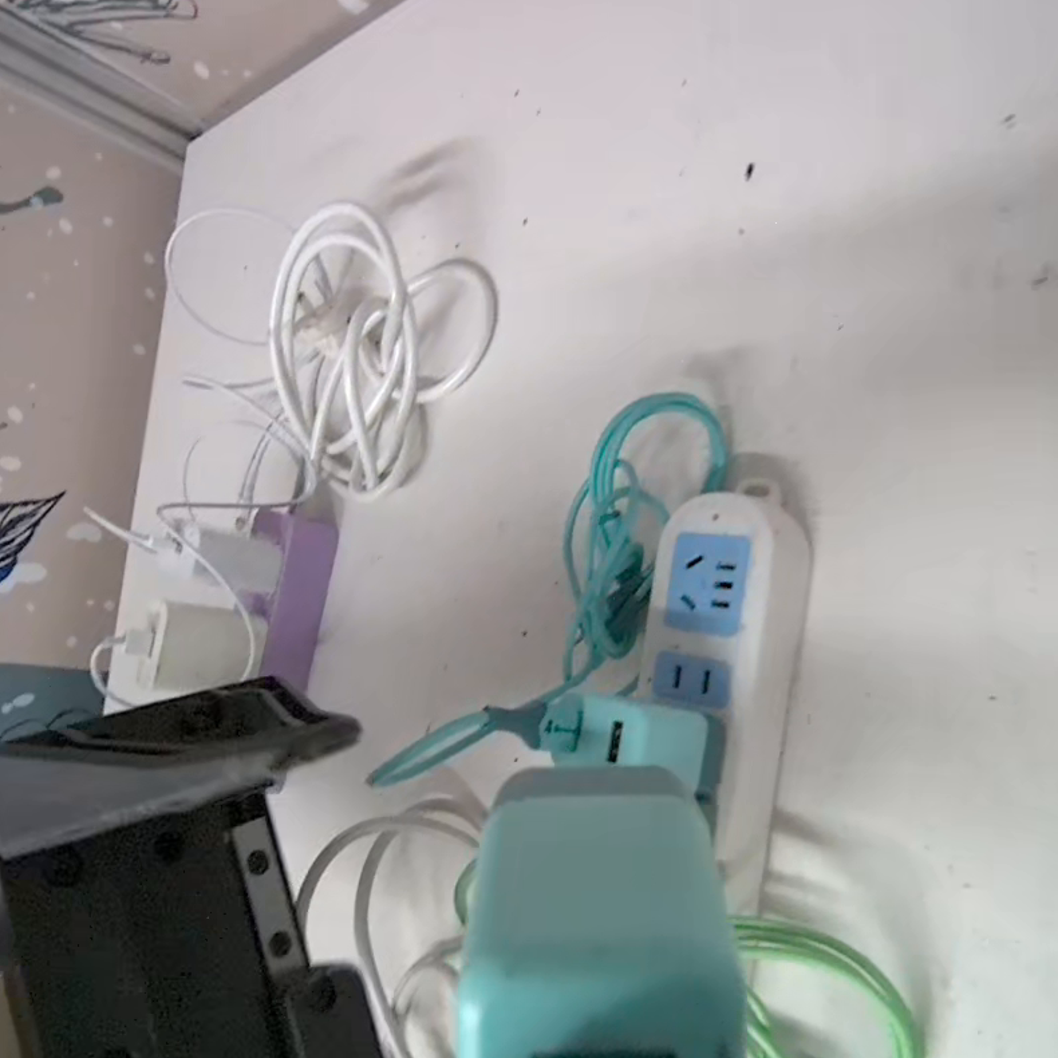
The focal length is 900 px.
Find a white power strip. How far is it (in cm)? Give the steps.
Location: (737, 559)
Edges: (641, 681), (788, 704)
Span in pixels = sqrt((788 - 641)**2 + (704 - 681)**2) = 149 px
Real span ~ 5.4 cm
Depth = focal length * real span / span in pixels = 900 * 5.4 / 149 = 32.6 cm
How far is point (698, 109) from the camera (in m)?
0.394
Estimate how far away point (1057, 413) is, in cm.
28.0
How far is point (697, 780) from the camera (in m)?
0.301
